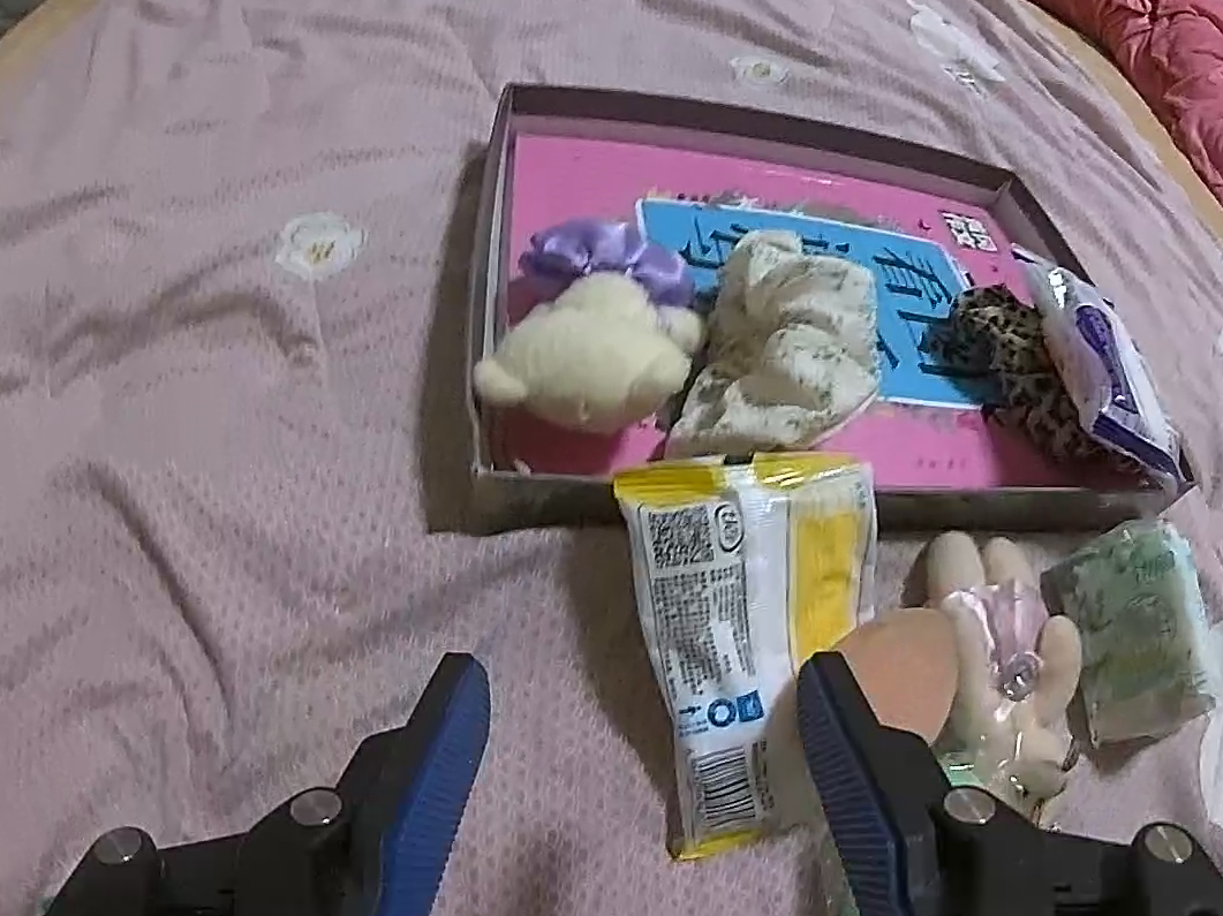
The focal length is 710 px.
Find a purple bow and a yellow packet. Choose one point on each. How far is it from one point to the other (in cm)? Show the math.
Purple bow: pixel (575, 249), depth ≈ 23.3 cm
Yellow packet: pixel (748, 561), depth ≈ 18.7 cm
Gap across the image ≈ 11.4 cm
Depth gap = 23.3 − 18.7 = 4.6 cm
Total distance = √(gap across the image² + depth gap²) = √(11.4² + 4.6²) = 12.3 cm
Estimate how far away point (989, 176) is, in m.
0.36
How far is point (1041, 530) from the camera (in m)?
0.26
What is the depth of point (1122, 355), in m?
0.24
